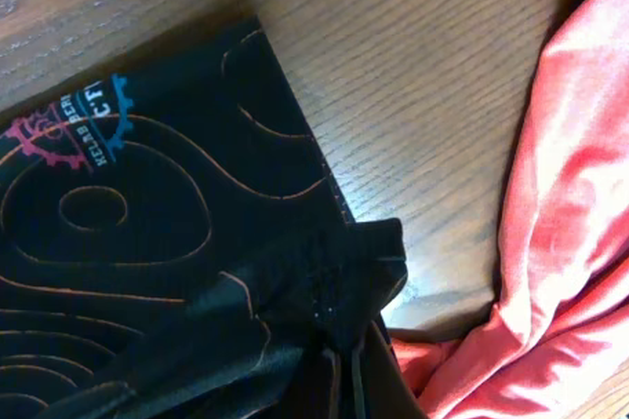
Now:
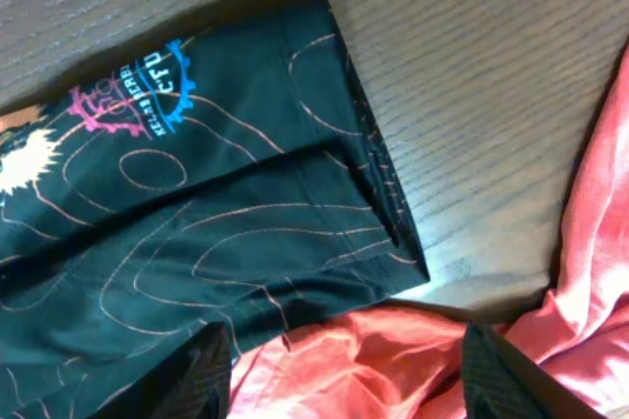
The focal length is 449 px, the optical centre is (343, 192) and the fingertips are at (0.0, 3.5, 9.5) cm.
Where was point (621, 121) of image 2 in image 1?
[538, 142]
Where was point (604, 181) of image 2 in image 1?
[530, 197]
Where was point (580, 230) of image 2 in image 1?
[513, 246]
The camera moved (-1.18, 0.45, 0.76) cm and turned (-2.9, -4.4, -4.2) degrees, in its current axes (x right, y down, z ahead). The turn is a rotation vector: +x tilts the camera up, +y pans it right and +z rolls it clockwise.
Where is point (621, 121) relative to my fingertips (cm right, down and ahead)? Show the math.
In image 1: (538, 142)
Lens distortion: small
Corrected for the turn = (538, 142) rotated by (2.9, 4.4, 4.2) degrees = (586, 133)
Shift in x = 586 − 621 = -35 px
Pixels from centre = 586 − 343 = 243 px
Depth = (focal length × move right − pixels from centre × move ahead) / shift = (449 × (-1.18) − 243 × 0.76) / (-35) = (-529.82 − 184.68) / (-35) = -714.5 / (-35) = 20.4 cm
Right of the camera ≈ 12.8 cm
Down from the camera ≈ -3.2 cm
Offset = (right, down, depth) − fingertips = (12.8, -3.2, 20.4) − (0.0, 3.5, 9.5) = (12.8, -6.7, 10.9) cm
Is that point where the fingertips would close? no
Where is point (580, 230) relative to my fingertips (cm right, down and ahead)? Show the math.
In image 1: (513, 246)
Lens distortion: small
Corrected for the turn = (513, 246) rotated by (2.9, 4.4, 4.2) degrees = (549, 238)
Shift in x = 549 − 580 = -31 px
Pixels from centre = 549 − 343 = 206 px
Depth = (focal length × move right − pixels from centre × move ahead) / shift = (449 × (-1.18) − 206 × 0.76) / (-31) = (-529.82 − 156.56) / (-31) = -686.38 / (-31) = 22.1 cm
Right of the camera = (x − centre x) × depth / focal length = (580 − 343) × 22.1 / 449 = 11.7 cm
Down from the camera = (y − centre y) × depth / focal length = (230 − 192) × 22.1 / 449 = 1.9 cm
Offset = (right, down, depth) − fingertips = (11.7, 1.9, 22.1) − (0.0, 3.5, 9.5) = (11.7, -1.6, 12.6) cm
Is that point where the fingertips would close? no
